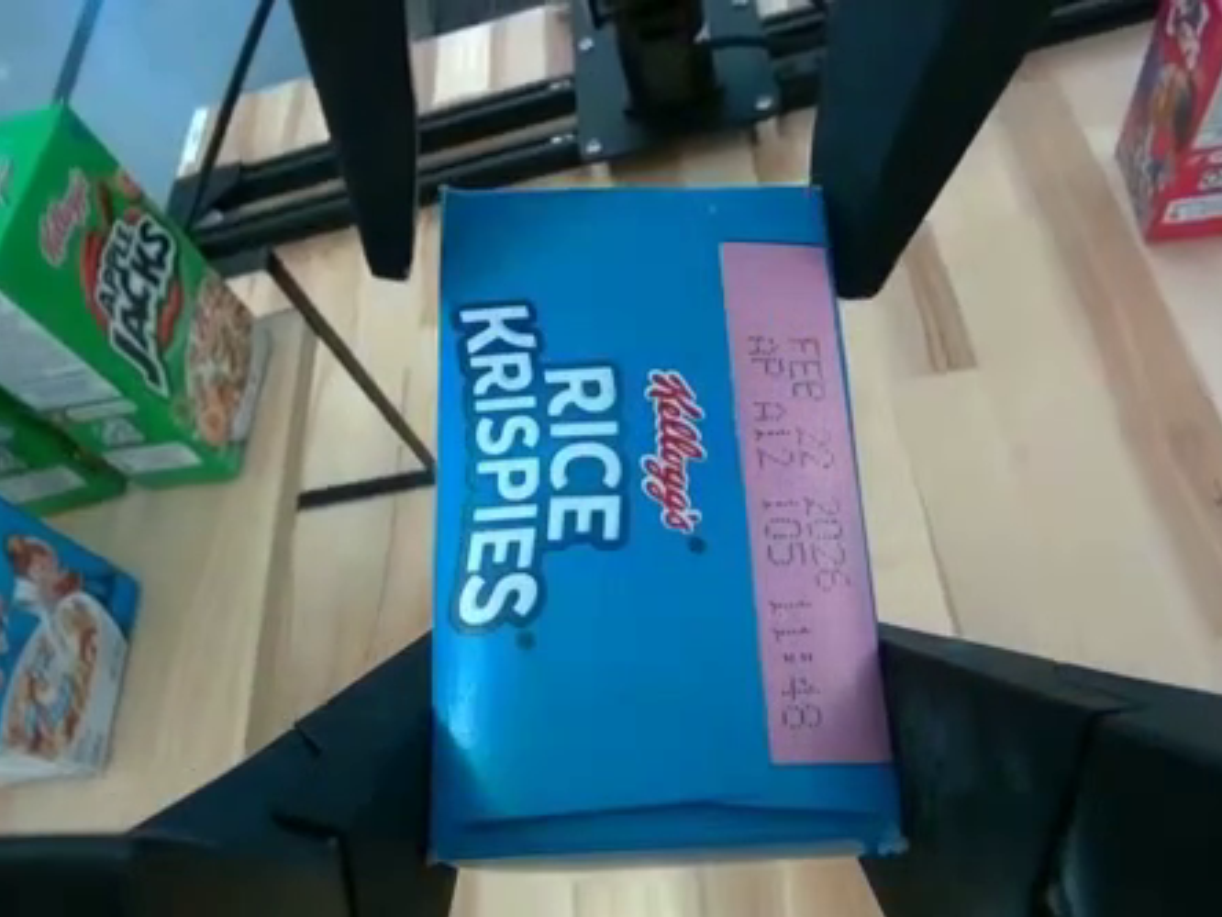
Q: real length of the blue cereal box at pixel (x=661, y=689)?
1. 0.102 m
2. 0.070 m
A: 2
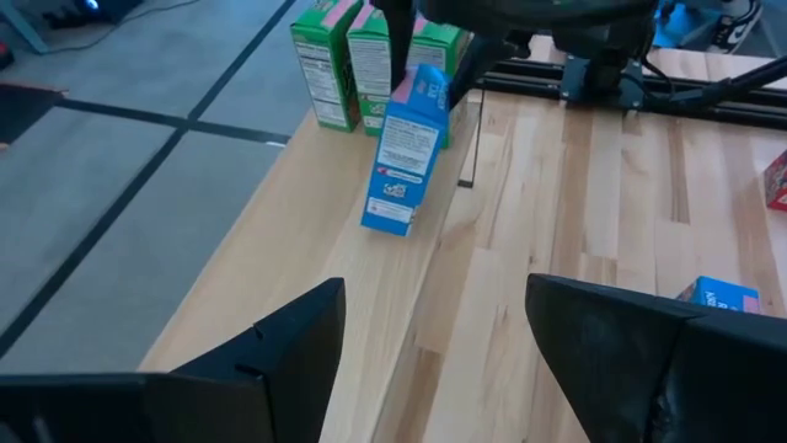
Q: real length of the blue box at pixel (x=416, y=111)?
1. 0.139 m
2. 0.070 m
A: 1
